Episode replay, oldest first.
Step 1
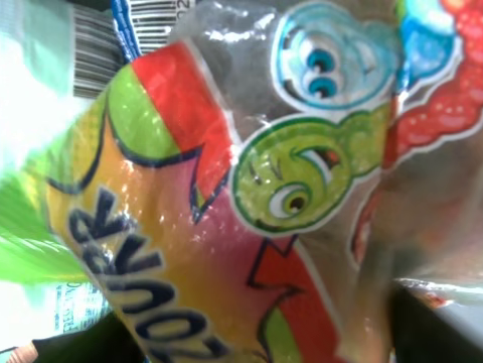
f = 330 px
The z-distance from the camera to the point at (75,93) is 8.1cm.
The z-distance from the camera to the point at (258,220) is 5.7cm.
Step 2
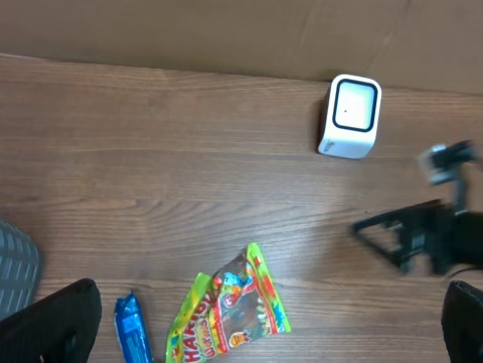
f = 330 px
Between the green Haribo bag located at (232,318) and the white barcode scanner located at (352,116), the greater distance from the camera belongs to the white barcode scanner.
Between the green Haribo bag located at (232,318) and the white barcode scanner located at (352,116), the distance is 36.8cm.
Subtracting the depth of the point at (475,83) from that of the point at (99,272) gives -12.2cm.
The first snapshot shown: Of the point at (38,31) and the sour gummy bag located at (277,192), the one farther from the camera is the point at (38,31).
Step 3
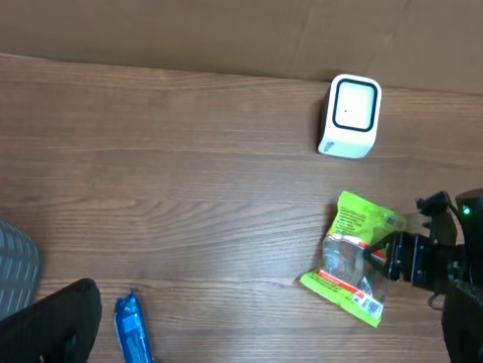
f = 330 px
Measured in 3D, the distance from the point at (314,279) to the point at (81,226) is 37.0cm.
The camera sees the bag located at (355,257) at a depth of 51.3cm.
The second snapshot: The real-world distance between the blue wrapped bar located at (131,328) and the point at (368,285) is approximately 36.2cm.
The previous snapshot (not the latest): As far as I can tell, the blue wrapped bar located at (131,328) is 44.1cm from the camera.
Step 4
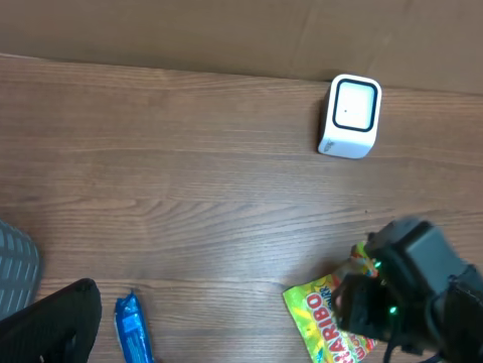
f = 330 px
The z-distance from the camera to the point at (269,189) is 56.0cm.
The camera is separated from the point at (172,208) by 54.1cm.
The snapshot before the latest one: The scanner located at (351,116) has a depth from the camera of 53.5cm.
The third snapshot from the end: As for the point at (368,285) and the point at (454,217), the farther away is the point at (368,285).
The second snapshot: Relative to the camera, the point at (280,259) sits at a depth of 52.3cm.
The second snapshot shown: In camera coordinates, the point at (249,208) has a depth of 54.8cm.
